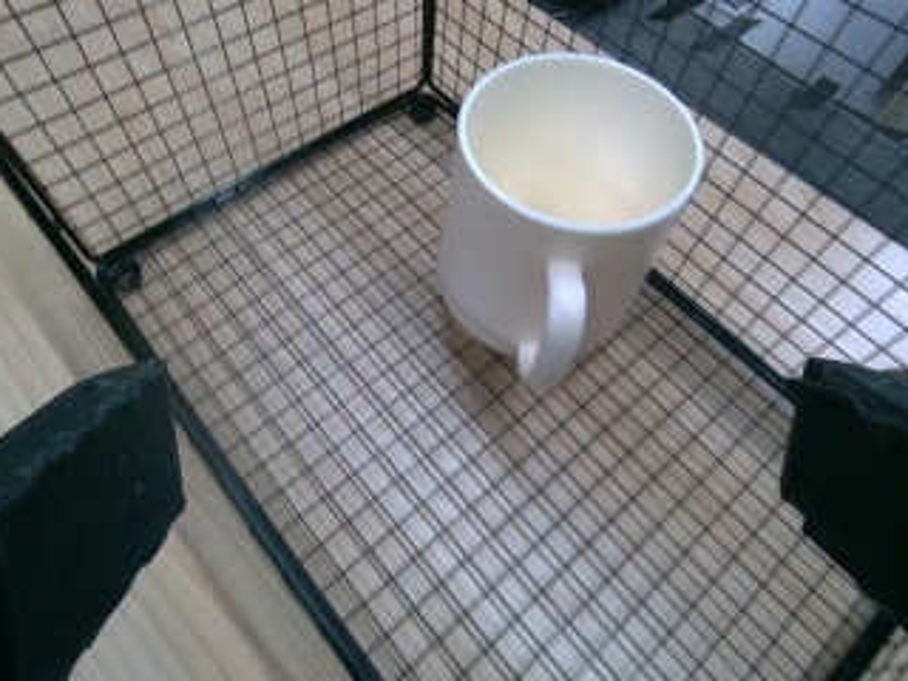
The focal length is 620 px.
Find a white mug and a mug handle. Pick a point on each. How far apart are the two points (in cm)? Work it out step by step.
White mug: pixel (580, 148), depth: about 25.0 cm
Mug handle: pixel (546, 356), depth: about 19.5 cm
Difference across the image: about 8.6 cm
Depth difference = 25.0 - 19.5 = 5.5 cm
Distance = sqrt(difference across the image^2 + depth difference^2) = sqrt(8.6^2 + 5.5^2) = 10.2 cm
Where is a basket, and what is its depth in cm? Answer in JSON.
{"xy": [509, 532], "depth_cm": 23.1}
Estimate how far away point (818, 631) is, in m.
0.218
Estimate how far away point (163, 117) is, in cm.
33.4
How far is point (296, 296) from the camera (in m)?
0.281
